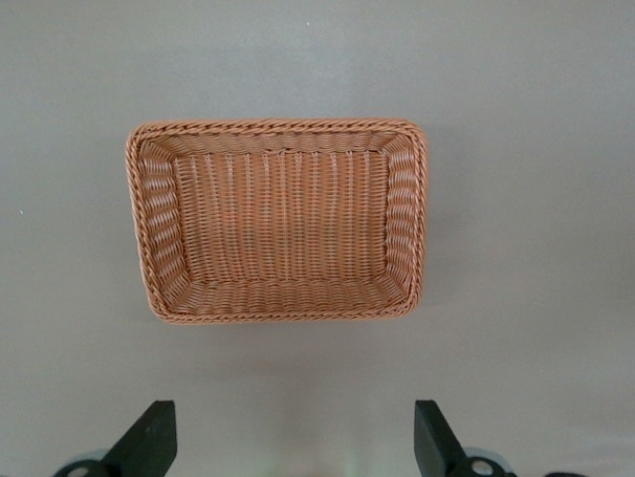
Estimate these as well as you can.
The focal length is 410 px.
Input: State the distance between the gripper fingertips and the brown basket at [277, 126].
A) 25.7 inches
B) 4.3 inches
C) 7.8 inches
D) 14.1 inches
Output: D) 14.1 inches
